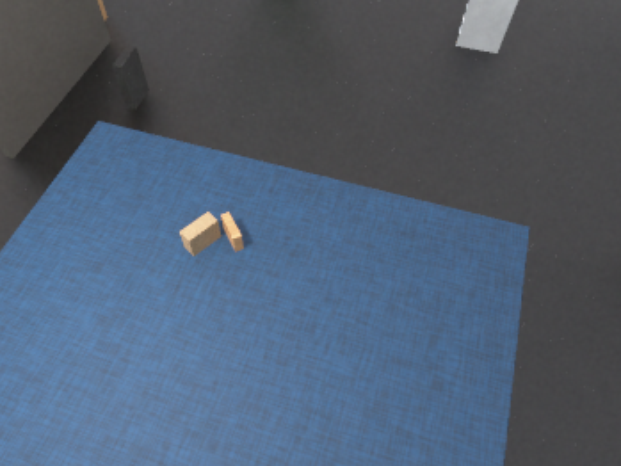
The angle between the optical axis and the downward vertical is 35°.
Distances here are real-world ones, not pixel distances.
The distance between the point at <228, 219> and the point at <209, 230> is 47 mm.
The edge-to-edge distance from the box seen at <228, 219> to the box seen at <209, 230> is 12 mm.
